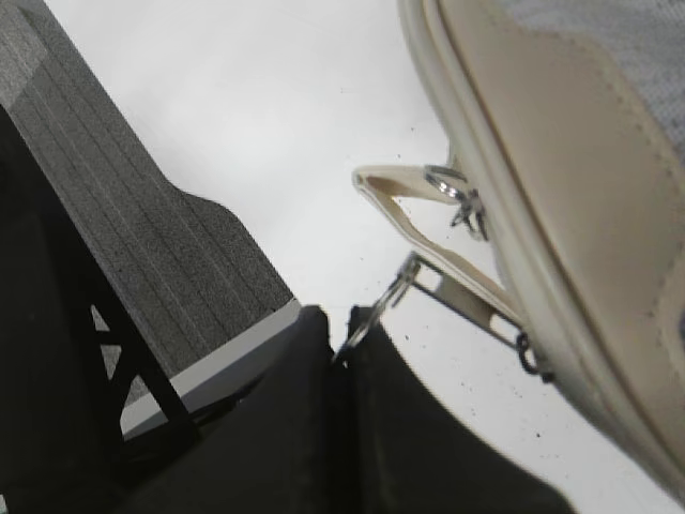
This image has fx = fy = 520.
In this picture, how far from the camera is the grey floor near [128, 214]?
about 1.29 m
Pick the farther one: the surface at [153, 312] or the surface at [420, 331].
the surface at [153, 312]
How long would a straight line from the grey floor near [128, 214] to the surface at [153, 312] be?
about 0.25 m
please estimate depth for the surface at [202, 347]
about 1.18 m
Please report the distance between the lens and the surface at [241, 129].
about 0.32 m
